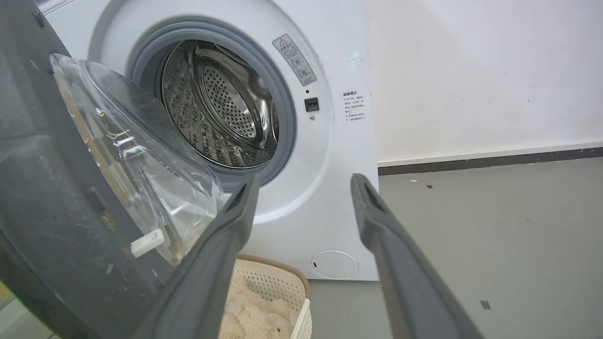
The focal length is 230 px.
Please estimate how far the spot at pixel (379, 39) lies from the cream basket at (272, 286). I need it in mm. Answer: about 796 mm
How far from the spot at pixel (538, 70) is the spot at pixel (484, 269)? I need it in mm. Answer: about 661 mm
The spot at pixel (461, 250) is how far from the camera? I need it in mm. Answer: about 620 mm
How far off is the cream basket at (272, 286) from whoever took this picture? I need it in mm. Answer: about 558 mm
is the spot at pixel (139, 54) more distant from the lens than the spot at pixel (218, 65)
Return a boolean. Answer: false
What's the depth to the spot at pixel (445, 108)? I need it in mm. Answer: about 805 mm
